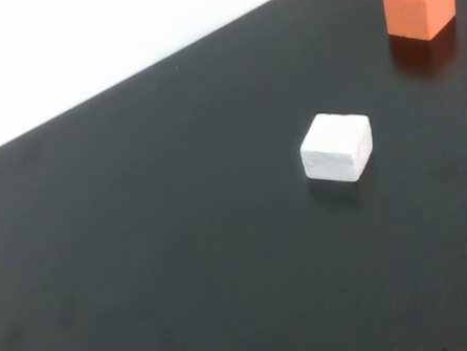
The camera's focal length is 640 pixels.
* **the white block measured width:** 5 centimeters
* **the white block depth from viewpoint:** 39 centimeters
